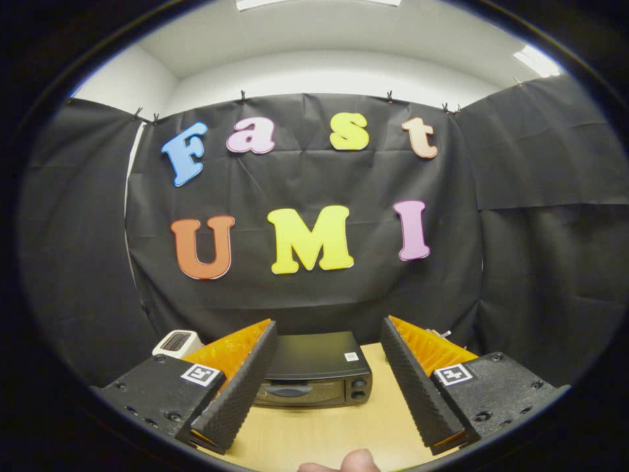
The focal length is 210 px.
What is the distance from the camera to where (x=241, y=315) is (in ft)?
2.756

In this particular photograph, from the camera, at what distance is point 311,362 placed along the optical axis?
17.20 inches

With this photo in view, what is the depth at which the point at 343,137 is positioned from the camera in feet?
3.229

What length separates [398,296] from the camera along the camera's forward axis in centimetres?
89.7

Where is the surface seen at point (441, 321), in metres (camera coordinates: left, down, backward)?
(-0.653, 0.506, -0.886)

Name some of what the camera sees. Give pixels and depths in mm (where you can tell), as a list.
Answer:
- white appliance (177,342): 525 mm
- black toaster oven (314,374): 385 mm
- small sticker (352,356): 445 mm
- handle (289,391): 360 mm
- square marker (200,374): 62 mm
- wooden table (326,435)

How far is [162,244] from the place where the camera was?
84.3 centimetres

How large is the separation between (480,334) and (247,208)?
1.444 meters

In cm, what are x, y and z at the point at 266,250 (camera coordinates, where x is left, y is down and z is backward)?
(20.3, 6.7, -89.7)

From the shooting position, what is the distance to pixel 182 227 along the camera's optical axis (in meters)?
0.866

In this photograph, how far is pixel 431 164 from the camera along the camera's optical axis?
3.196ft

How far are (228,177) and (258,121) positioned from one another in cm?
39.1

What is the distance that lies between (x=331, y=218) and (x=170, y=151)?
98.1cm

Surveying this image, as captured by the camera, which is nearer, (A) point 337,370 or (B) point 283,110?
(A) point 337,370

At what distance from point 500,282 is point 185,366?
121.2 cm

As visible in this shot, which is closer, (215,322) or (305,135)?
(215,322)

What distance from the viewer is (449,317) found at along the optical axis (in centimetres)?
88.2
